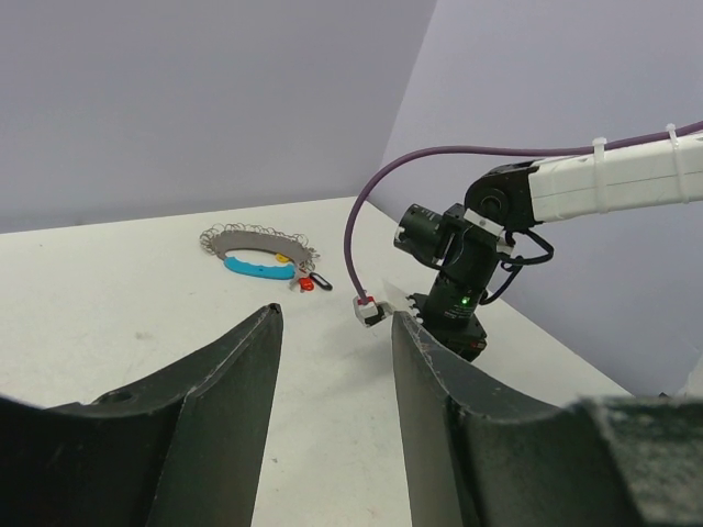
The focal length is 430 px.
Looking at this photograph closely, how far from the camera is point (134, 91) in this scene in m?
0.612

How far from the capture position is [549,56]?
753 mm

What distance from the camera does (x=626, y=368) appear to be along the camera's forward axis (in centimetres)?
75.4

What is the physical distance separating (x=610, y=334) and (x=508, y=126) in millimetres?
426

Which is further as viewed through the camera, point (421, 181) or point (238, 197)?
point (421, 181)

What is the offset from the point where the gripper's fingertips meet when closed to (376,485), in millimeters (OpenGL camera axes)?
(33, -208, -296)

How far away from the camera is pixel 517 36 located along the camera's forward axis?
78.4cm

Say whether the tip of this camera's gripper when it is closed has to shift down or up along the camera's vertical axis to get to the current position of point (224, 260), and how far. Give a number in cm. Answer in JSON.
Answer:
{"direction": "up", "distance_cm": 2.9}

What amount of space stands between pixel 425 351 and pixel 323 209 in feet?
2.822

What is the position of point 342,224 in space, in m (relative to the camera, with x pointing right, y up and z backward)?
(-0.015, 0.092, -0.912)

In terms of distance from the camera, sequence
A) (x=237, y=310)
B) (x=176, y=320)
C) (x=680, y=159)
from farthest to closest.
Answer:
1. (x=237, y=310)
2. (x=176, y=320)
3. (x=680, y=159)

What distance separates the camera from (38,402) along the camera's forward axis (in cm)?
41.4

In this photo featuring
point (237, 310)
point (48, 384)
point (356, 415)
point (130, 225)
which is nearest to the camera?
point (48, 384)

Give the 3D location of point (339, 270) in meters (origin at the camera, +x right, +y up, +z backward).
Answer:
(-0.016, -0.004, -0.763)

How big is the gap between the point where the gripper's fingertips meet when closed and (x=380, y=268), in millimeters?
666

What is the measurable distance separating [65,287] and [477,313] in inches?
25.13

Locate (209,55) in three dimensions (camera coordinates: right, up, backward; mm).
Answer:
(-212, 322, -648)

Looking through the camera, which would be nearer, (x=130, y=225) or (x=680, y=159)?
(x=680, y=159)

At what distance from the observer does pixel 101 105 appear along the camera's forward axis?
0.594 meters

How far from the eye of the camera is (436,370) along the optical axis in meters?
0.091

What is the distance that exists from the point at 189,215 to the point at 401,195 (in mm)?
499

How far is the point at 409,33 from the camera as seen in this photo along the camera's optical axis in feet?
2.890

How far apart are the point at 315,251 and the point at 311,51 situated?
0.355 meters

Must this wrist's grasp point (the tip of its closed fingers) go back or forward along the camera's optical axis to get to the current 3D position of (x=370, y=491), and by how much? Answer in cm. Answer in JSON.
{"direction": "forward", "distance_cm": 29.0}

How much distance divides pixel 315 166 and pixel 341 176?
8.8cm

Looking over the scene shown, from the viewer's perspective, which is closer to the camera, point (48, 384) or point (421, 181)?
point (48, 384)

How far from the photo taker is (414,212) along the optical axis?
0.489 metres
